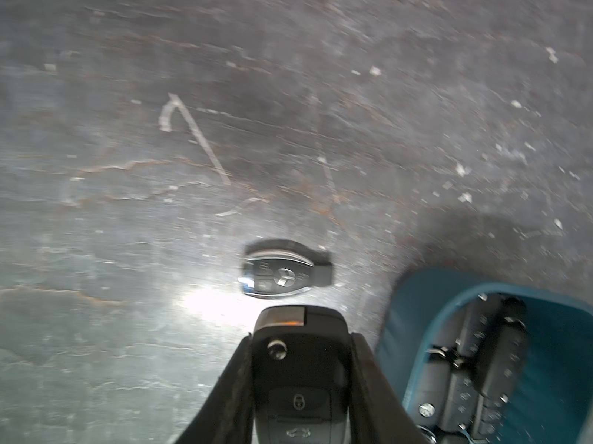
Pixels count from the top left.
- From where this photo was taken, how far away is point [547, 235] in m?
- Maybe 0.245 meters.
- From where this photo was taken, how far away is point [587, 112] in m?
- Maybe 0.230 meters.
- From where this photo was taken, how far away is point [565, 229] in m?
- Maybe 0.247 meters.
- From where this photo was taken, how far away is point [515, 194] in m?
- Maybe 0.232 meters.
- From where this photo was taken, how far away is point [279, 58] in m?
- Maybe 0.183 meters.
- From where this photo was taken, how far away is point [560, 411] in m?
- Maybe 0.208 meters.
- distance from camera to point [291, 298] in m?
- About 0.214 meters.
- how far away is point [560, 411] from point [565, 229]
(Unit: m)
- roughly 0.156 meters
